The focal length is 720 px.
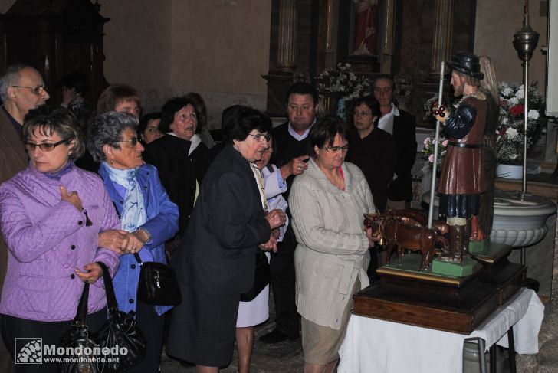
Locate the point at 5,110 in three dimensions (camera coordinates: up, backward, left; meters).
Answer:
(0.42, -4.01, 1.51)

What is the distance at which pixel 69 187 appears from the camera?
3.29m

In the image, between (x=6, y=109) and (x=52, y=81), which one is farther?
(x=52, y=81)

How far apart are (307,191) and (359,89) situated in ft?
19.3

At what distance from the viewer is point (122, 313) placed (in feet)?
10.8

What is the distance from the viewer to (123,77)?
12.6m

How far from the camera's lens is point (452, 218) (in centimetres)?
354

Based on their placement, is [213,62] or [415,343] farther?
[213,62]

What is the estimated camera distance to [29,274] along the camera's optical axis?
10.3ft

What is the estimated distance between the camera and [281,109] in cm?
1174

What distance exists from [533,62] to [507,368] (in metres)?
5.77

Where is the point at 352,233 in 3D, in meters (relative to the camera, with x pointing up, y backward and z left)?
(-0.25, -3.91, -0.40)

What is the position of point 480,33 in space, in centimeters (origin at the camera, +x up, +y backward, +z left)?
(213, -1009, -281)

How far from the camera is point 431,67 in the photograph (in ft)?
33.8

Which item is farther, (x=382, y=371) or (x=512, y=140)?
(x=512, y=140)

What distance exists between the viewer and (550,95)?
319cm

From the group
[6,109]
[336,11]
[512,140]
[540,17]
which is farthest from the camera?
[336,11]

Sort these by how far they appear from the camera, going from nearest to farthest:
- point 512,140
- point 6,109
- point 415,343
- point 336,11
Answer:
point 415,343
point 6,109
point 512,140
point 336,11

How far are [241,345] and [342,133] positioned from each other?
1.42 m

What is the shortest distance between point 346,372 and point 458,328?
0.63 metres

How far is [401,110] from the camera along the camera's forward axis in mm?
7273

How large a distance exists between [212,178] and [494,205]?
1796 mm

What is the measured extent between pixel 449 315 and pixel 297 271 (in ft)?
3.30
